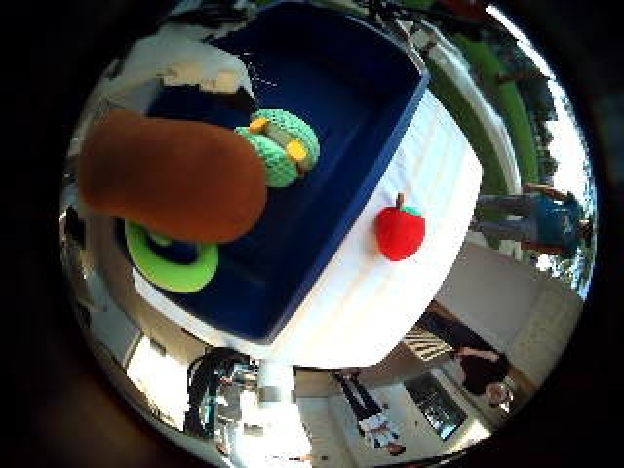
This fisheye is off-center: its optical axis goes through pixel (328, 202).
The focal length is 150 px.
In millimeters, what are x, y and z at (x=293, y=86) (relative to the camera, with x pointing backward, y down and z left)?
(-166, -189, 46)

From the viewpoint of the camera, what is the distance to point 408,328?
0.322m

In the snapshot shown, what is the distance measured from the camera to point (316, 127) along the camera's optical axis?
18.5 cm

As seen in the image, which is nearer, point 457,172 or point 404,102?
point 404,102

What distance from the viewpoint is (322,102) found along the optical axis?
0.588 ft

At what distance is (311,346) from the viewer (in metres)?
0.255

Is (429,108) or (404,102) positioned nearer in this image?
(404,102)

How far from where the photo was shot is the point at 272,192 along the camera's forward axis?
0.618 feet

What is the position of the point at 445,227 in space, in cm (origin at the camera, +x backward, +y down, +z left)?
(-27.9, 2.3, -27.7)

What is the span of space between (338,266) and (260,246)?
0.405 ft

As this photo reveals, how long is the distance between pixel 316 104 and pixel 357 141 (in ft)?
0.272

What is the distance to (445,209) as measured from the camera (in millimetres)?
270

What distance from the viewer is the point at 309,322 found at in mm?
241

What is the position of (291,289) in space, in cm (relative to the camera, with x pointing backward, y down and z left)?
(-12.5, 6.6, 3.1)

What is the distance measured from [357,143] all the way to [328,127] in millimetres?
51

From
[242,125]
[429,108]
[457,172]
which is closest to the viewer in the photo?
[242,125]

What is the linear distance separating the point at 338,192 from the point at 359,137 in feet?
0.309

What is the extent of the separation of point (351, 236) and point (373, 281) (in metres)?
0.104

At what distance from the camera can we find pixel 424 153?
0.234 m

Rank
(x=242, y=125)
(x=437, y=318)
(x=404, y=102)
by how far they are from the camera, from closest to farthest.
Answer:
(x=404, y=102), (x=242, y=125), (x=437, y=318)

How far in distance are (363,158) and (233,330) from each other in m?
0.220

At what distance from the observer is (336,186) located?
158 millimetres
